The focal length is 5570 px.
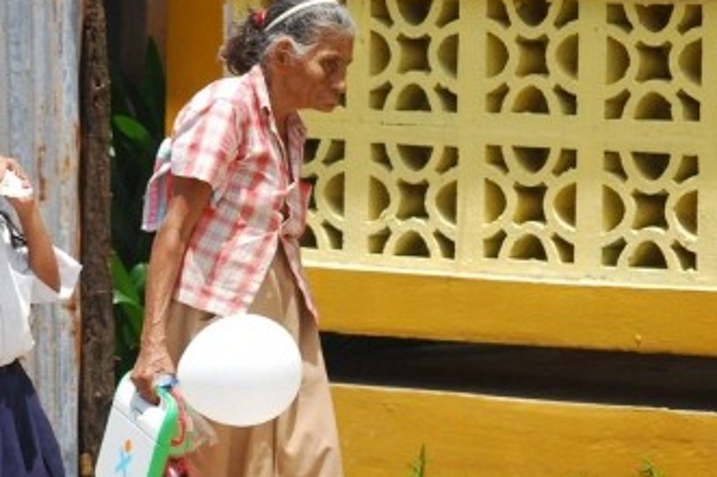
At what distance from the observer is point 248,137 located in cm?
1257

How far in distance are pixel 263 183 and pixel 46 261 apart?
0.92 metres

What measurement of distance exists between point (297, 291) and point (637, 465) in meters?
2.12

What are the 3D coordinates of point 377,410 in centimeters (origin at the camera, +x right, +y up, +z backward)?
(5, -48, -1552)

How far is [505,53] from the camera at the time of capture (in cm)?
1539

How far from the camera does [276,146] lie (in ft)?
41.5

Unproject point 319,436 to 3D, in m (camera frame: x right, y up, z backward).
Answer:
(-0.09, -0.45, -12.77)

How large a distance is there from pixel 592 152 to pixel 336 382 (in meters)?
1.39

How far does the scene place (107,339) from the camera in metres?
15.2

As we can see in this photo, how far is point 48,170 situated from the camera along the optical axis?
1492cm

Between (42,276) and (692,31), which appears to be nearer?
(42,276)

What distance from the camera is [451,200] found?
15.6 m

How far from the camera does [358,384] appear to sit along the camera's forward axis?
16.1 meters

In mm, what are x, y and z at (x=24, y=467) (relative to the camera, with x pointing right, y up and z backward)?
(-712, -488, -11861)

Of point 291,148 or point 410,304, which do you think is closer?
point 291,148

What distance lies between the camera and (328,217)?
1581cm

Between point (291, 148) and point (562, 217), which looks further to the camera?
point (562, 217)

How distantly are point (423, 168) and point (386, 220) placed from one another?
0.18 m

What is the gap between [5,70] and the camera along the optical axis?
49.3 feet

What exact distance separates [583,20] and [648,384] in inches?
76.8

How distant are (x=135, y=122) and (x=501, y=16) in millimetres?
1390
